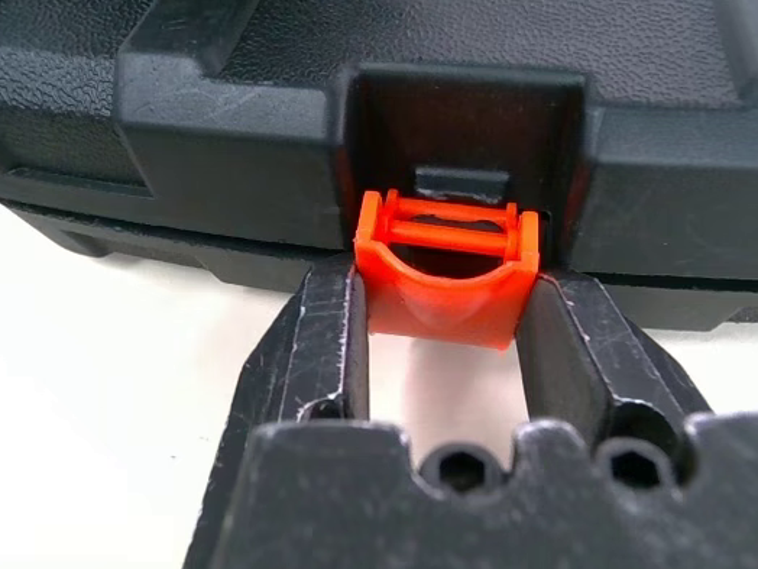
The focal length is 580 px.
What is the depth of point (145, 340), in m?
0.14
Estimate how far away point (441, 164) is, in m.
0.10
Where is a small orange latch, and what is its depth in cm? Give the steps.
Location: (412, 303)
Opposite edges: (357, 257), (535, 280)
Apparent span = sqrt((535 - 357)**2 + (280 - 257)**2) = 179 px
Physical span ~ 2.7 cm
Distance = focal length * physical span / apparent span = 580 * 2.7 / 179 = 8.7 cm
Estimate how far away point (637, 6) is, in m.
0.09
